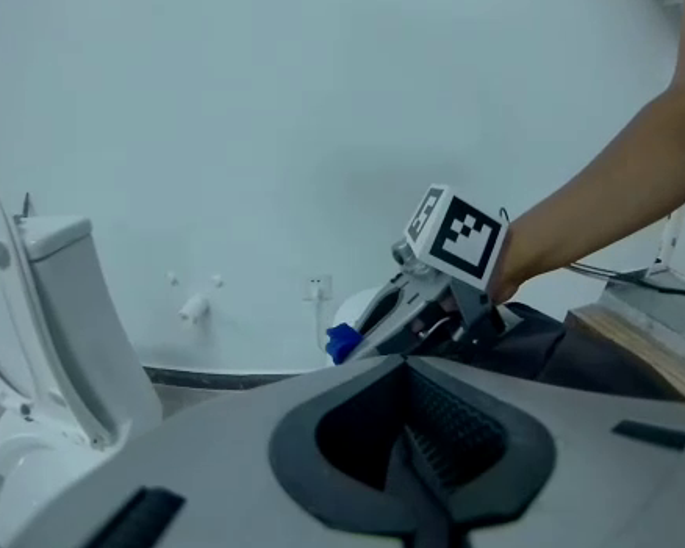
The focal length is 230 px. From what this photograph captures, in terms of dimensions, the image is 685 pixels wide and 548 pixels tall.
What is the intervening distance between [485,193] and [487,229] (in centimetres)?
59.5

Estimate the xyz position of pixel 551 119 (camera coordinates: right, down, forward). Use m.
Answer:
(0.704, -0.533, 0.504)

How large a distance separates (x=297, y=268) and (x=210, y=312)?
329 millimetres

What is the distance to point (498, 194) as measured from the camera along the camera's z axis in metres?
0.628

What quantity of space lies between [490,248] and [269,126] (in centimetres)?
57.7

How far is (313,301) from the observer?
748 millimetres

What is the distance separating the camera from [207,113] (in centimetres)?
49.5

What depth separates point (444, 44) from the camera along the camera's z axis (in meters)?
0.422

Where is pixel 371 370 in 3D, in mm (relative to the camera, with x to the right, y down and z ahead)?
(11, 42, 101)

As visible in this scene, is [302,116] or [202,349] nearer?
[302,116]

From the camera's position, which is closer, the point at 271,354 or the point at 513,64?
the point at 513,64

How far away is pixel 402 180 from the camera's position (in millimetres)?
596

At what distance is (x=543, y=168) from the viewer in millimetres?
588

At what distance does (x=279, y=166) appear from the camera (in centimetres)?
56.6

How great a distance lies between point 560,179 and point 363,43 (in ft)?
2.789

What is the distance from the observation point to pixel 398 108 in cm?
50.9

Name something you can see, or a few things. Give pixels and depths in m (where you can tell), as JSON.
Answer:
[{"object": "cloth", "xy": [343, 343], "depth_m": 0.227}, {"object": "bag", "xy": [566, 349]}]

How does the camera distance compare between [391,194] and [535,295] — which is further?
[535,295]
